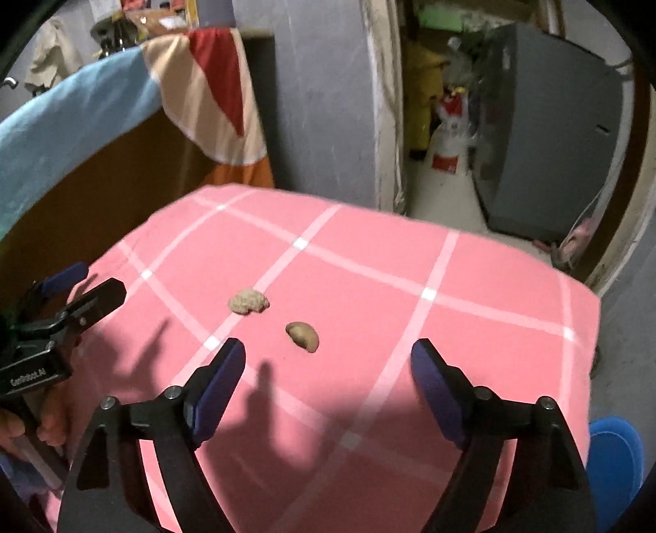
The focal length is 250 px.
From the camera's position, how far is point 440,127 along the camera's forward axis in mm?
1095

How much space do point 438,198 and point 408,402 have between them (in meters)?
1.169

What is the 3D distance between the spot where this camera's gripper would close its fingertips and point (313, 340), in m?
0.017

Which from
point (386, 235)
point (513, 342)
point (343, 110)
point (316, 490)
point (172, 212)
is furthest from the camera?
point (343, 110)

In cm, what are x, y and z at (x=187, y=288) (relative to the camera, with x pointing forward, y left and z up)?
(18.0, 11.0, -1.2)

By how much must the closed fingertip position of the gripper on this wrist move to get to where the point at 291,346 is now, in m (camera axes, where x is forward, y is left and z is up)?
(0.017, 0.022, -0.007)

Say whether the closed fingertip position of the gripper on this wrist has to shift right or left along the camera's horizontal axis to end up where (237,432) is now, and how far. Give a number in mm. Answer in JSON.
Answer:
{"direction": "left", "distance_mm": 49}

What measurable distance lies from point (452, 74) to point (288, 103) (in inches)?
43.60

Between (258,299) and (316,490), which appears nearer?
(316,490)

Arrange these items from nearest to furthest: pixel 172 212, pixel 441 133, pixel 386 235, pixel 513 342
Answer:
pixel 513 342, pixel 386 235, pixel 172 212, pixel 441 133

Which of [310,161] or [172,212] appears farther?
[310,161]

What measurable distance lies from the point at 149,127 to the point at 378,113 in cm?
42.8

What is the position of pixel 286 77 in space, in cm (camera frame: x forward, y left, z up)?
(43.2, 8.7, 43.6)

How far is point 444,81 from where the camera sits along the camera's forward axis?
3.163 feet

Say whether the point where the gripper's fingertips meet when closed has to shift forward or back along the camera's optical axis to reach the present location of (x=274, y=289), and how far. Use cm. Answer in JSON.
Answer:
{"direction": "forward", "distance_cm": 4.6}

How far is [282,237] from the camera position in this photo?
8.17 inches

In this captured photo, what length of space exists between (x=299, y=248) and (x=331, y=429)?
13.5 cm

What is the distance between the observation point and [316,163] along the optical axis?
588mm

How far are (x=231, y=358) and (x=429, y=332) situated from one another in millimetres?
111

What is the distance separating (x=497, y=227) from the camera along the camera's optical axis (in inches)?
33.28

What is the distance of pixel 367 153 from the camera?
52.2 centimetres

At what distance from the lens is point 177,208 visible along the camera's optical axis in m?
0.249

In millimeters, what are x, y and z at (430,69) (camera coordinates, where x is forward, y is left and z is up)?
(888, -536, 1041)

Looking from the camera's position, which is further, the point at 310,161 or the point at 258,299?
the point at 310,161

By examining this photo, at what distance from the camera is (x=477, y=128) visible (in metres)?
0.981

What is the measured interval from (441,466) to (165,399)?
12.1cm

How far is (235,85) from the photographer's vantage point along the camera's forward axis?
1.063ft
